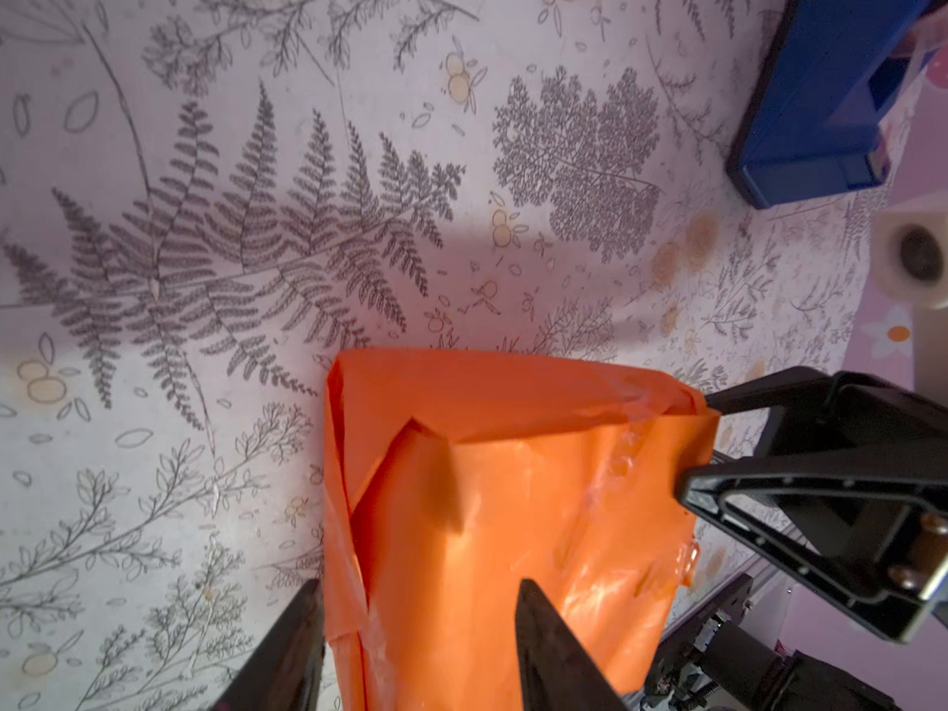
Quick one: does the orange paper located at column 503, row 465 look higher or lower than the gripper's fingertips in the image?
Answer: In the image, the orange paper located at column 503, row 465 appears higher than the gripper's fingertips.
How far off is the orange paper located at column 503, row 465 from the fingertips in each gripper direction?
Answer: Approximately 0.9in to the right, 0.6in up and 1.1in forward.
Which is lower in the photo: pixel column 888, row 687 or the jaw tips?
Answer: In the photo, pixel column 888, row 687 appears lower than the jaw tips.
